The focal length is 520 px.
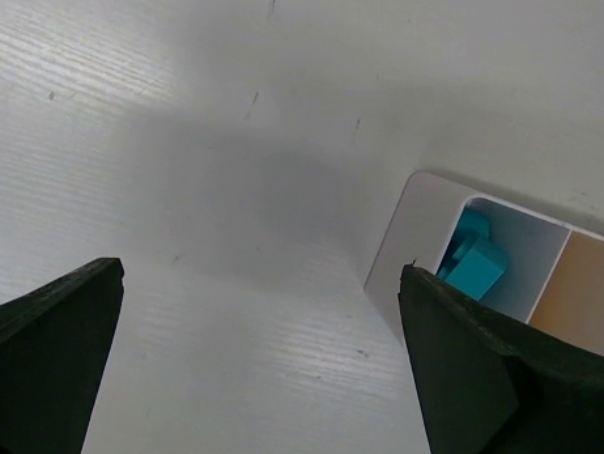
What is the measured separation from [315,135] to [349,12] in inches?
2.84

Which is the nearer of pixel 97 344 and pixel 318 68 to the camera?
pixel 97 344

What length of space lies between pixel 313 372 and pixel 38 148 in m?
0.223

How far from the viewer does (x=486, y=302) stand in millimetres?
288

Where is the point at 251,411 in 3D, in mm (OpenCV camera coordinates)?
(-35, 126, 352)

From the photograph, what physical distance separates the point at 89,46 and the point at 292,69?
0.367 feet

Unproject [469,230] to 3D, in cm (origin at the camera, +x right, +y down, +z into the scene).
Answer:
(9.5, 0.2, 29.6)

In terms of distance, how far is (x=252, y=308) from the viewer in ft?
1.085

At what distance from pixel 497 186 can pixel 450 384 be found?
261 mm

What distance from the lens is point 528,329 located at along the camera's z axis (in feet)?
0.322

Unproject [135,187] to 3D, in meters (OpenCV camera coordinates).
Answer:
(-0.097, -0.023, 0.294)

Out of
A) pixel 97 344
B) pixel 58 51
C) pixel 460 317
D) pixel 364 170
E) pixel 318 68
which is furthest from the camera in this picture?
pixel 364 170

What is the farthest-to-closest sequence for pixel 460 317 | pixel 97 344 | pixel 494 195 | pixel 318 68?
1. pixel 494 195
2. pixel 318 68
3. pixel 97 344
4. pixel 460 317

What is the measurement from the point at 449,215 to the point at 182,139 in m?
0.153

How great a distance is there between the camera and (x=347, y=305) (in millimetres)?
344

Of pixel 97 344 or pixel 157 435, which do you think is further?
pixel 157 435

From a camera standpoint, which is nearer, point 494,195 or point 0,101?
point 0,101

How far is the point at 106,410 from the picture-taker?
33.0cm

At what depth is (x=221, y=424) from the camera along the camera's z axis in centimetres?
35.0

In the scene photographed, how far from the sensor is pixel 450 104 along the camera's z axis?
31.9 centimetres

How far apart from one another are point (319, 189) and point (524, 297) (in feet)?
0.424

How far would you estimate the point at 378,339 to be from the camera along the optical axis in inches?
14.03

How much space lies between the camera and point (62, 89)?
0.890 feet
